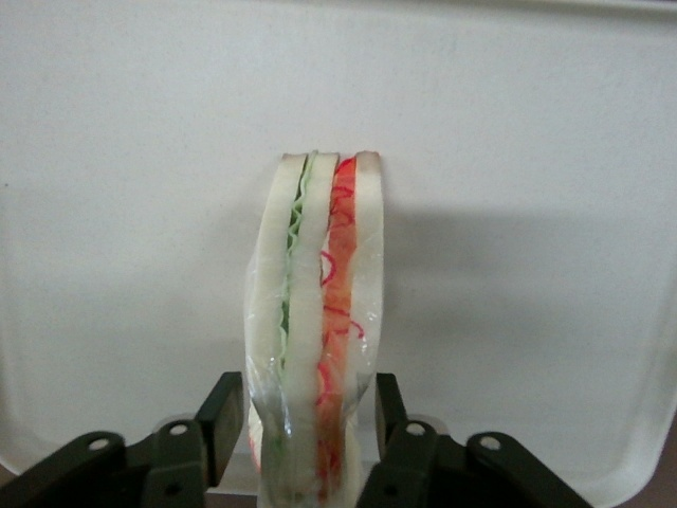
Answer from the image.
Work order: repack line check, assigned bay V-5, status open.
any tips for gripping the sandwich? Squeeze it gently, since it looks soft and could get crushed.
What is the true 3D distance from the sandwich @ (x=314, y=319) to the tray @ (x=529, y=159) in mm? approx. 132 millimetres
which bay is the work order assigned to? Bay V-5
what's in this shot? A plastic-wrapped item sits between two black gripper fingers, over a plain white surface with rounded corners.
